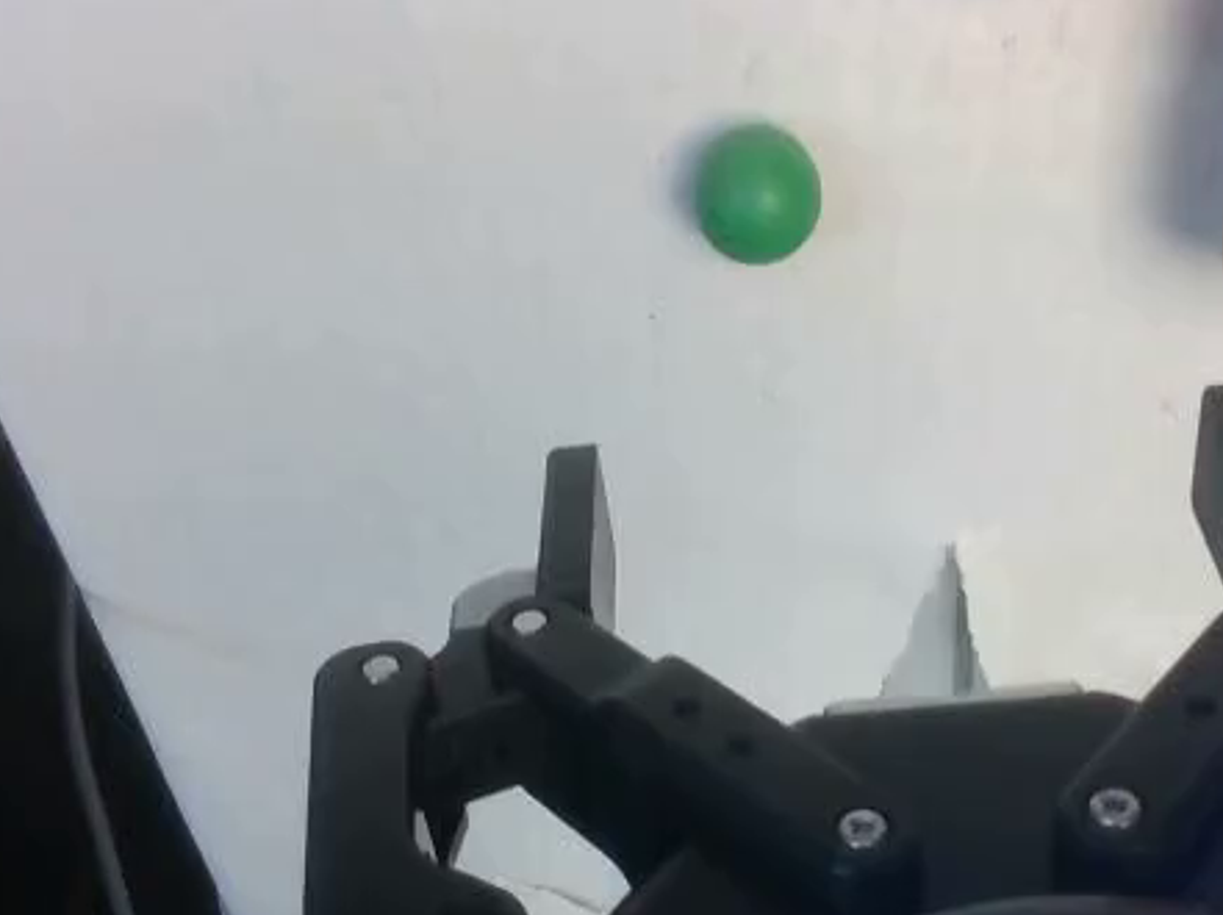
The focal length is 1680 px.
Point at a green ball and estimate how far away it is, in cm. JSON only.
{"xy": [755, 178], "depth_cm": 54.7}
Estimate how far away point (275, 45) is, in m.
0.552
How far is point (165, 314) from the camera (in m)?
0.628
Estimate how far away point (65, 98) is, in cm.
56.7
